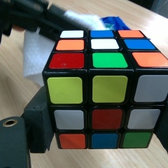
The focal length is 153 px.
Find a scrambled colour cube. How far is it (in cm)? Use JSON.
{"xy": [109, 87], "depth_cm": 6.8}
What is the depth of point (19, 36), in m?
0.316
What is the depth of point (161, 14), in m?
1.608
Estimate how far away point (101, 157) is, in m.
0.169
